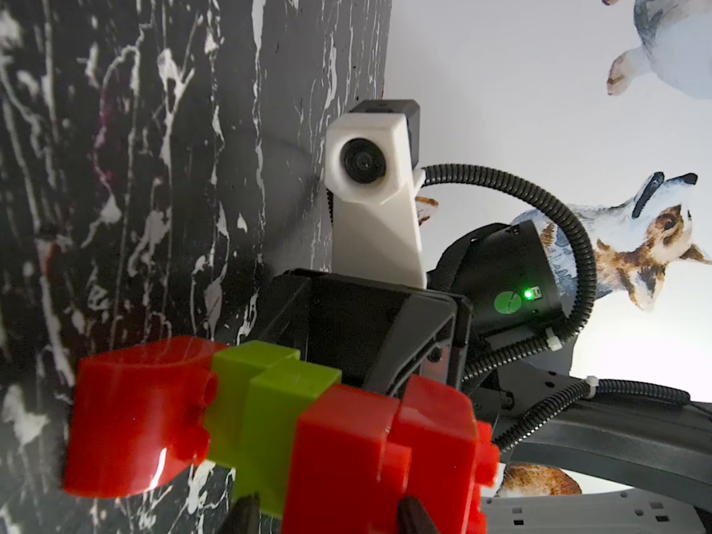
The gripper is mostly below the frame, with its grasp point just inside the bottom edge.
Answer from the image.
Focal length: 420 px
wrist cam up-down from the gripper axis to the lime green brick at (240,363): 1.7cm up.
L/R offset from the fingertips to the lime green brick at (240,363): 2.5cm left.
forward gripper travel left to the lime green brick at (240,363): 3.3cm.
